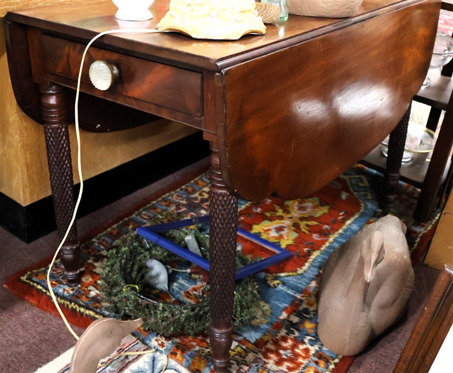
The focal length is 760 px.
Operator: What's the straight distance from the green wreath at 160,311 over to the wooden leg foot at 222,263?
[A] 0.25 m
[B] 0.42 m
[C] 0.15 m
Robot: A
Operator: Range to point 343,304?
[A] 0.55 m
[B] 1.84 m
[C] 1.00 m
Robot: B
Operator: Find the distance between the green wreath and the camera.
[A] 1.86 m
[B] 3.83 m
[C] 1.29 m
[D] 2.67 m
Robot: A
Operator: What distance is point 451,229 from the camera at?
[A] 2.20 m
[B] 4.80 m
Robot: A
